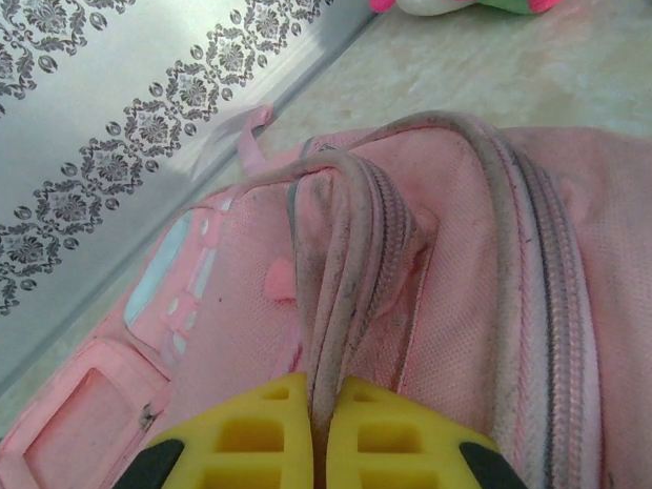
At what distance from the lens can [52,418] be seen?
0.946 feet

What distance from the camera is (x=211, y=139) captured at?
493 mm

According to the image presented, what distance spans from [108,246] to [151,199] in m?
0.072

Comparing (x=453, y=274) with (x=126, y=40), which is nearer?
(x=453, y=274)

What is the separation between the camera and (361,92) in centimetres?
45.1

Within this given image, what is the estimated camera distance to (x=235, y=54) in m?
0.466

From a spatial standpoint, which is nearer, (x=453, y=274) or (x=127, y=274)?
(x=453, y=274)

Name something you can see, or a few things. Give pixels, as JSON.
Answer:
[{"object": "large pink fabric backpack", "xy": [483, 305]}]

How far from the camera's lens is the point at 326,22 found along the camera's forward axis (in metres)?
0.525

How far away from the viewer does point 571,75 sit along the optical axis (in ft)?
1.140

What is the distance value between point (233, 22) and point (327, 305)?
45.7 centimetres

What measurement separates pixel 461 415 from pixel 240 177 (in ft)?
1.362

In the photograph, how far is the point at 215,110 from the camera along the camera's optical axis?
1.575 ft

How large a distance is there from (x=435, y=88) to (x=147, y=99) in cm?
29.6

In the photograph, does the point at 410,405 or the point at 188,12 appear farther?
the point at 188,12

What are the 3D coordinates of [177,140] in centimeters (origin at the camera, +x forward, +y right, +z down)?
(46.6, -17.0, -11.9)

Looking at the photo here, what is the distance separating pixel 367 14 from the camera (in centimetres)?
56.0

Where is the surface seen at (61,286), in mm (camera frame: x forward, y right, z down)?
(450, -294, 47)
